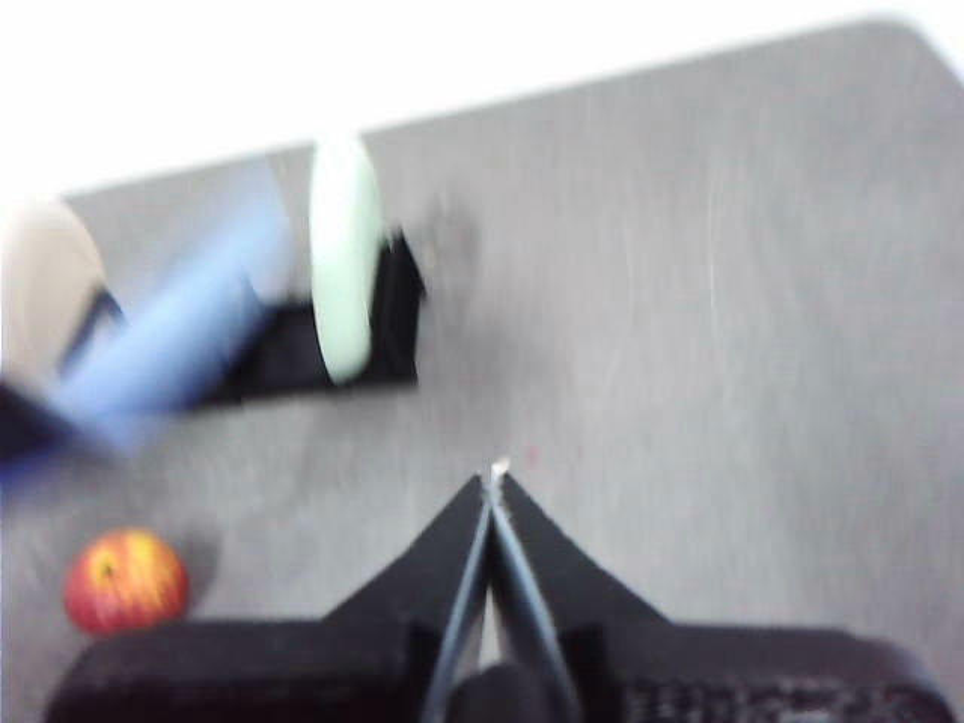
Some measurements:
left or right to line up w/ the green plate at (344, 255)? Reply in plain English.
Should be left.
For this image, determine the depth of the green plate at (344, 255). Reply in plain English.
47.2 centimetres.
